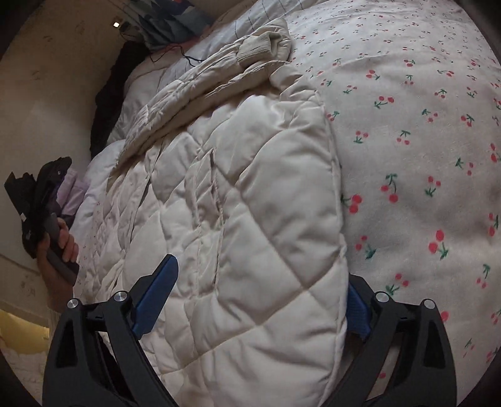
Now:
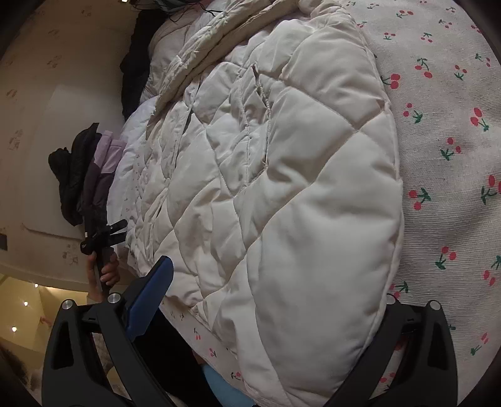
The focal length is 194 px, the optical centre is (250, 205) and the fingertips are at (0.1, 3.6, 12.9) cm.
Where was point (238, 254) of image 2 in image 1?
[191, 354]
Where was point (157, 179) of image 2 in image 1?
[113, 247]
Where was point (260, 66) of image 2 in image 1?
[218, 160]
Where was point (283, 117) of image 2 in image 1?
[236, 253]
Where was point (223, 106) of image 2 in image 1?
[178, 189]
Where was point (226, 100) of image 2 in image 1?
[182, 182]
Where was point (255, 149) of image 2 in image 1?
[205, 260]
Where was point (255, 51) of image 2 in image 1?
[216, 131]
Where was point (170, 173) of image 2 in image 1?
[126, 246]
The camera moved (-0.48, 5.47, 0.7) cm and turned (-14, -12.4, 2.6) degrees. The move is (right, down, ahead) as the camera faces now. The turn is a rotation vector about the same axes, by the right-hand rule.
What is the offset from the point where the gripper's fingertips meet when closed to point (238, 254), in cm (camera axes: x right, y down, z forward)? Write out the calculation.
In image 1: (191, 354)
Lens distortion: too large to triangulate
Depth ≈ 14.2 cm
Right of the camera = (x - centre x) * depth / focal length = (238 - 250) * 14.2 / 194 = -0.9 cm
Down from the camera = (y - centre y) * depth / focal length = (254 - 205) * 14.2 / 194 = 3.6 cm
From the fingertips = (right, down, depth) - fingertips = (-0.9, 3.6, 14.2) - (0.1, 3.6, 12.9) = (-1.0, 0.0, 1.3) cm
Between the fingers? maybe
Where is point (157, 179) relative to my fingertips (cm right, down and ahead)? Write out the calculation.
In image 1: (113, 247)
Lens distortion: too large to triangulate
Depth ≈ 30.2 cm
Right of the camera ≈ -15.9 cm
Down from the camera ≈ -4.4 cm
From the fingertips = (right, down, depth) - fingertips = (-15.9, -4.4, 30.2) - (0.1, 3.6, 12.9) = (-16.0, -8.0, 17.3) cm
Between the fingers? no
